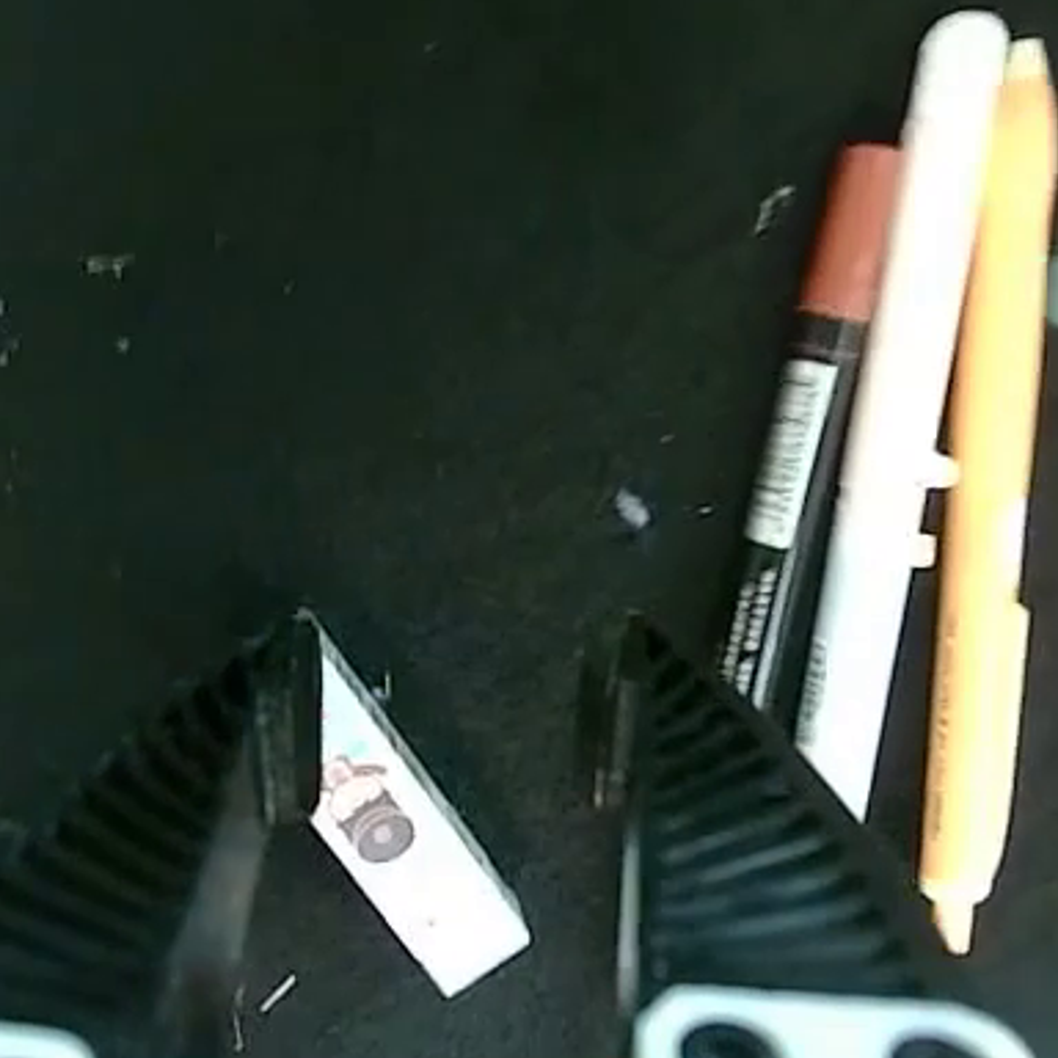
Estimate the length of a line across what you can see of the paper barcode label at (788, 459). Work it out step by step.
Physical size ≈ 3.0 cm
Opposite edges: (766, 546), (813, 362)
Size in the image = √((813 − 766)² + (546 − 362)²) = 190 px
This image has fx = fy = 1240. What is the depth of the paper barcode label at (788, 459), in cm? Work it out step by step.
Depth = focal length × physical size / size in the image = 1240 × 3.0 / 190 = 19.6 cm
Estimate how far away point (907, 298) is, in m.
0.191
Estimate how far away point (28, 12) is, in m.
0.179
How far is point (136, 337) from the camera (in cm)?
18.8
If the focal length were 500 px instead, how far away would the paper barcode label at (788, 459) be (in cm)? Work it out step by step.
Depth = focal length × physical size / size in the image = 500 × 3.0 / 190 = 7.9 cm
